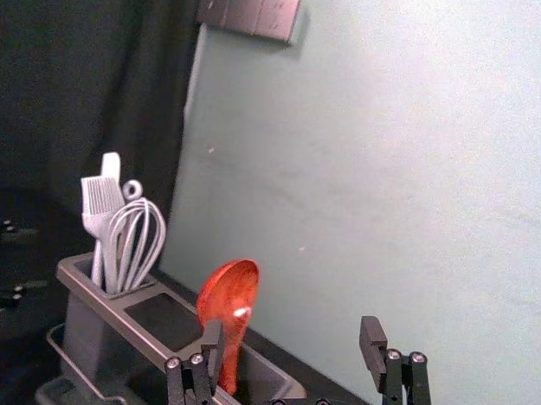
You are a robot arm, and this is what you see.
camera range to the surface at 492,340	65.7 centimetres
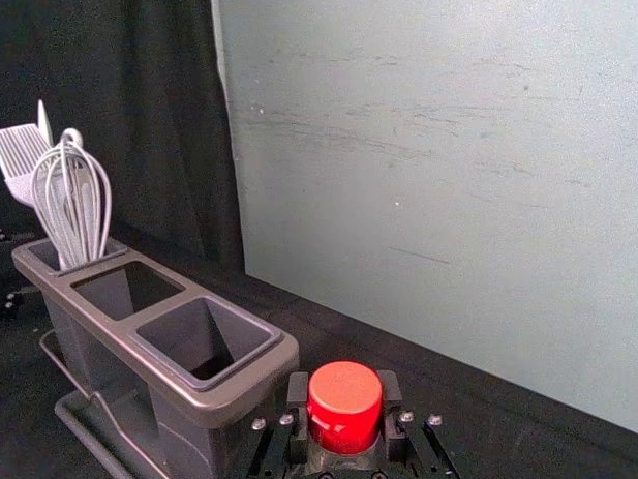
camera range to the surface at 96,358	29.6 centimetres
